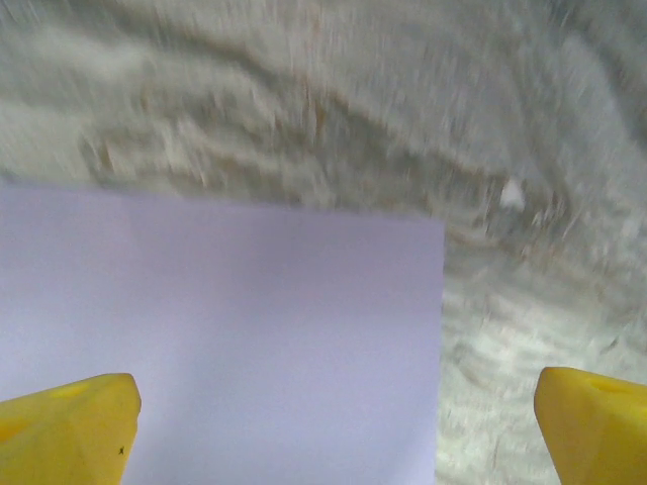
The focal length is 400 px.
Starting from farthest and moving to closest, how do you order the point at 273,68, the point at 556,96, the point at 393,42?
the point at 556,96 → the point at 393,42 → the point at 273,68

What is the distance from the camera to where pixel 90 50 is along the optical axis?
0.145 metres

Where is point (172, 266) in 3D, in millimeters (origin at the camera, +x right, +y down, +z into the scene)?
(-62, 9, 158)

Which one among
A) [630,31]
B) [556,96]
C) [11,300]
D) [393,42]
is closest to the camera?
[11,300]

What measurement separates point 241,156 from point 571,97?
0.237 m

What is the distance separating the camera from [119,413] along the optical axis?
0.087 metres

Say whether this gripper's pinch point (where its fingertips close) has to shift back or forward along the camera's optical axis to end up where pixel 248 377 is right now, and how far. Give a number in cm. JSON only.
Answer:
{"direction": "forward", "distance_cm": 7.8}

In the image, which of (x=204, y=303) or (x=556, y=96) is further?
(x=556, y=96)

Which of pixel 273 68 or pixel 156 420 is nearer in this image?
pixel 156 420

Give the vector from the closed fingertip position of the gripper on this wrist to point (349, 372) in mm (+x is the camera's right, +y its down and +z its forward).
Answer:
(9, 28, 100)

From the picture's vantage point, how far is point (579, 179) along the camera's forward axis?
0.902 feet

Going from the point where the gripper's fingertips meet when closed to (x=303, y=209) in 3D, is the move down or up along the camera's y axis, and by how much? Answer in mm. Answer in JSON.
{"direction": "up", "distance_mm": 50}

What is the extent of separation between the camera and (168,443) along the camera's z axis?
6.18 inches

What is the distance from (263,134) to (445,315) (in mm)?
136

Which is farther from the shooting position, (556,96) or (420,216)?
(556,96)

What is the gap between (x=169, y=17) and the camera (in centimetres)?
15.7

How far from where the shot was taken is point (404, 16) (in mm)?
208

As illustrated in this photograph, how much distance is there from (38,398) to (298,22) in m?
0.173

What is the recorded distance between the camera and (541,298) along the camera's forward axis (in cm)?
25.6

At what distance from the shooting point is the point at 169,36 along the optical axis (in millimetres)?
157

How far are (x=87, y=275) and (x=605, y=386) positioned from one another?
159 mm

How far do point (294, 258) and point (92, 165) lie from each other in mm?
88

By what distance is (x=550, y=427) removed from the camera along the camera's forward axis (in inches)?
3.46

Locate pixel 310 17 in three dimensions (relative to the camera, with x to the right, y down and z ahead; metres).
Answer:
(-0.008, -0.105, 0.184)

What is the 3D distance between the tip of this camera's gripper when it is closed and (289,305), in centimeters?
8.9

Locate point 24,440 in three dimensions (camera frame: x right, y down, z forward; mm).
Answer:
(-49, 32, 63)

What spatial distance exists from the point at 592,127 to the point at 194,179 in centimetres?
27.8
